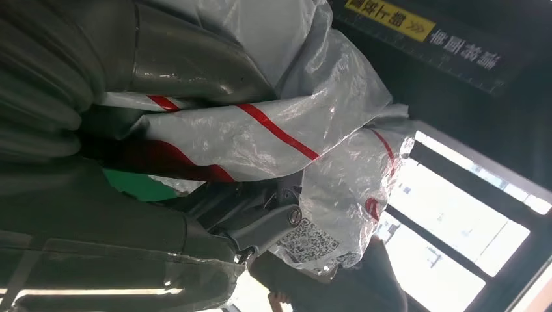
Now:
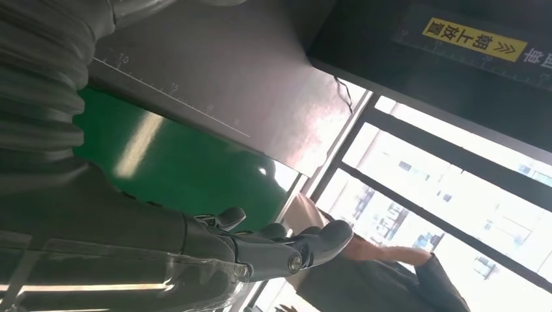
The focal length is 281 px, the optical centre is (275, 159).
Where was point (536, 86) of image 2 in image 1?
[436, 67]
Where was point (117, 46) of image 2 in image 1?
out of view
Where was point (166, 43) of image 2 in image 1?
out of view
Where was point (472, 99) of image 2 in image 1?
[382, 76]
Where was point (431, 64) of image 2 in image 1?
[349, 38]
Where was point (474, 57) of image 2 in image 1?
[389, 34]
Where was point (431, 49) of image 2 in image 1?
[352, 22]
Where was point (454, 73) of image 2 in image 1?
[368, 49]
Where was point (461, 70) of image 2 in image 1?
[375, 46]
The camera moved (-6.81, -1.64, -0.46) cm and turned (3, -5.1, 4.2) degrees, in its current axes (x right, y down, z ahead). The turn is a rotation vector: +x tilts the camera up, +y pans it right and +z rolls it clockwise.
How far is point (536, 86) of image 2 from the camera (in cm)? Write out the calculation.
Match in image 1: (436, 67)
Lens distortion: small
Without the rotation = (436, 67) rotated by (-3, 5.1, -4.2) degrees = (461, 66)
Parallax in x = 461 - 536 = -75 px
Pixels from centre = 461 - 275 = 186 px
Depth = (focal length * move right - pixels from centre * move ahead) / parallax = (281 * (-6.81) - 186 * (-0.46)) / (-75) = (-1913.61 - (-85.56)) / (-75) = -1828.05 / (-75) = 24.4 cm
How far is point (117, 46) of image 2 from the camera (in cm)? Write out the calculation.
Match in image 1: out of view, so can't triangulate
Depth: about 18.6 cm
